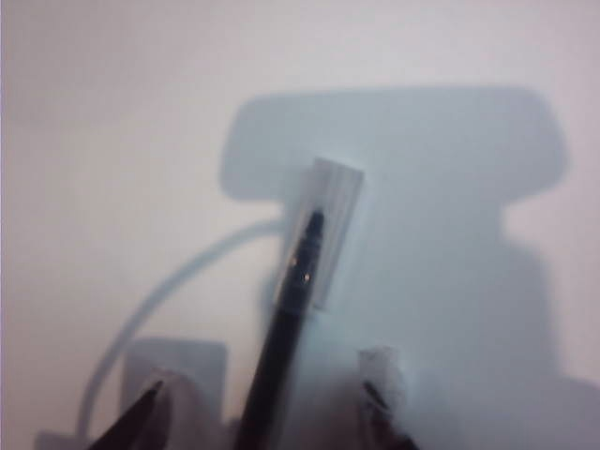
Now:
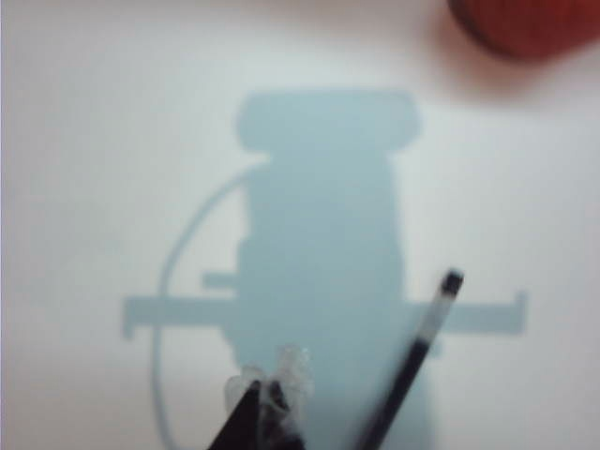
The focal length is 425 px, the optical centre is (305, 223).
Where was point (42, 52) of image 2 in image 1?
out of view
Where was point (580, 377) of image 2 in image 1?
out of view
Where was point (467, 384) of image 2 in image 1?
out of view
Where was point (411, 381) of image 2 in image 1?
out of view
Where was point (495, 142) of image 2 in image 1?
out of view
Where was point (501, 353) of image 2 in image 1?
out of view
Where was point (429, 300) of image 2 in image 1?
out of view
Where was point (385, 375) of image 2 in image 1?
out of view
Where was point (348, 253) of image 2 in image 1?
out of view
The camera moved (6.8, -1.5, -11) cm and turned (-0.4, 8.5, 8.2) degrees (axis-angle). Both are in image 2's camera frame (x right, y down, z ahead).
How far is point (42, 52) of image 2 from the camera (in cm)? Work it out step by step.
Match in image 1: out of view, so can't triangulate
Estimated depth ≈ 22.3 cm
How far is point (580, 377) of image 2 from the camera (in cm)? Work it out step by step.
Match in image 1: out of view, so can't triangulate
Estimated depth ≈ 20.0 cm
